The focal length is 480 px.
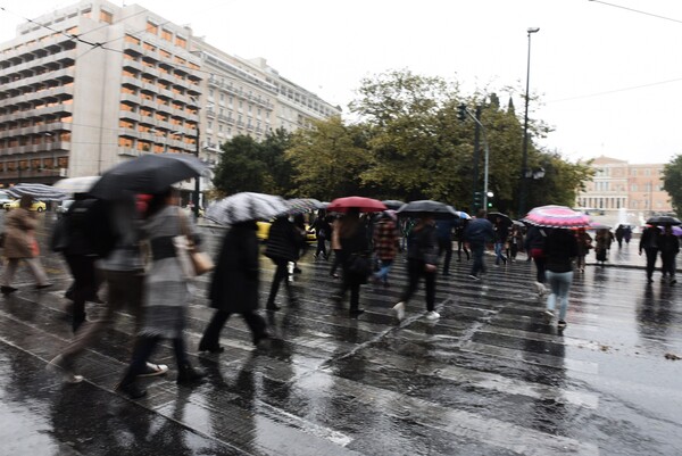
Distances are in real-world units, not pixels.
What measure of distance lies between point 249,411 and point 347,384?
1.05 metres

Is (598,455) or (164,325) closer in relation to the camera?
(598,455)

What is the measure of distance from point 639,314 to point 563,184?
27.1 m

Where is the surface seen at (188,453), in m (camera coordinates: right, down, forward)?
(-1.01, 1.49, 3.16)

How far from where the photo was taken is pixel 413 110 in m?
30.1

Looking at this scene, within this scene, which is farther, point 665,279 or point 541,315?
point 665,279

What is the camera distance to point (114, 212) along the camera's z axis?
13.2ft

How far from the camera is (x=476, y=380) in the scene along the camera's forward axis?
481cm

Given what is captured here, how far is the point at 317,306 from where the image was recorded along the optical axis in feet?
27.1

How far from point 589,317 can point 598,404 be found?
4.52 m

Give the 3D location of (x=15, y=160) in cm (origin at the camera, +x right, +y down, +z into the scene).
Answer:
(-4581, -943, 6725)

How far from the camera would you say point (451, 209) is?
8.05 meters

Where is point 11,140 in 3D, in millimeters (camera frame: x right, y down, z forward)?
(-47155, -12542, 68500)

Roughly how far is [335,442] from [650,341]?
5.57m

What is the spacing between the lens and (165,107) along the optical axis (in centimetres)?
6825

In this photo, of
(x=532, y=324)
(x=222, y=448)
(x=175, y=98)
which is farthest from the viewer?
(x=175, y=98)

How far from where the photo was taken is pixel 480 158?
97.1 feet

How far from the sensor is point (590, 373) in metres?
5.19

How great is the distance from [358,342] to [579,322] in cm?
418

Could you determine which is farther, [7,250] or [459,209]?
[459,209]

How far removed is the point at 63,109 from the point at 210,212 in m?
65.5

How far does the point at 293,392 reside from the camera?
169 inches

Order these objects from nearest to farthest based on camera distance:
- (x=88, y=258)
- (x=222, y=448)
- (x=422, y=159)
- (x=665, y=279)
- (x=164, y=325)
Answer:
(x=222, y=448) < (x=164, y=325) < (x=88, y=258) < (x=665, y=279) < (x=422, y=159)
